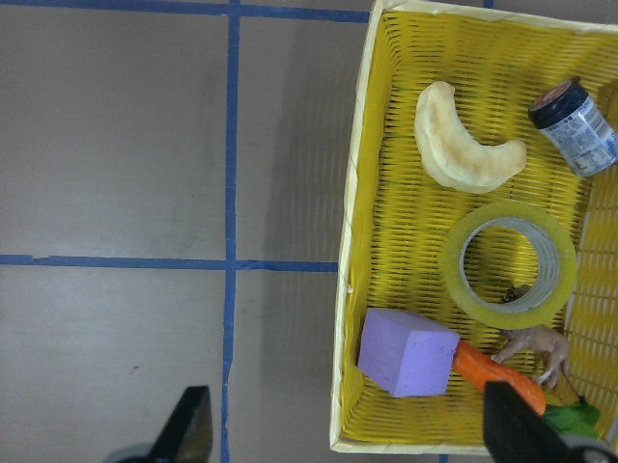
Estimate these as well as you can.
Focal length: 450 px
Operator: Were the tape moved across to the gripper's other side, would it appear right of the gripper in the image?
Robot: no
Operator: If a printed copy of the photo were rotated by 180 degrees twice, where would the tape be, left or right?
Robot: right
